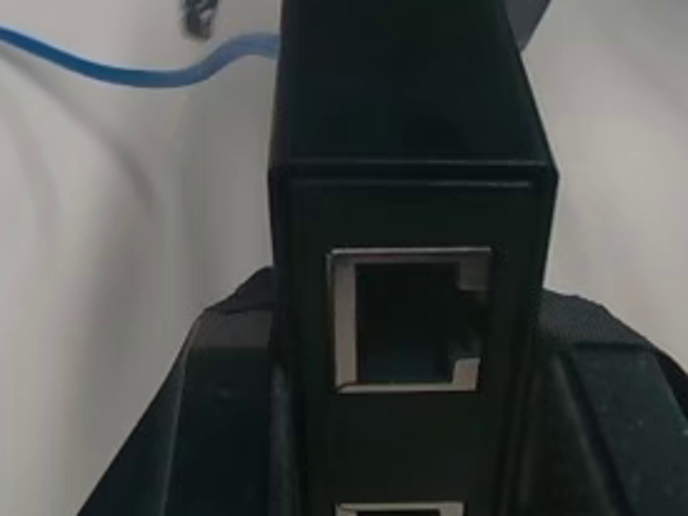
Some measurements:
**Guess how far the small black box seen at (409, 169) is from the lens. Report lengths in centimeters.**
Maybe 7.0 centimeters.

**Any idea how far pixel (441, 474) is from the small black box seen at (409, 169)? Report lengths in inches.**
approx 1.1 inches

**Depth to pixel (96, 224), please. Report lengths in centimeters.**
Roughly 27.7 centimeters from the viewpoint.

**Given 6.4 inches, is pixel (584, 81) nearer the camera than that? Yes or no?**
No.

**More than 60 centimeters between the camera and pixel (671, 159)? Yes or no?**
No.

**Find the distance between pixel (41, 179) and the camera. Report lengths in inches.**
Roughly 11.4 inches.

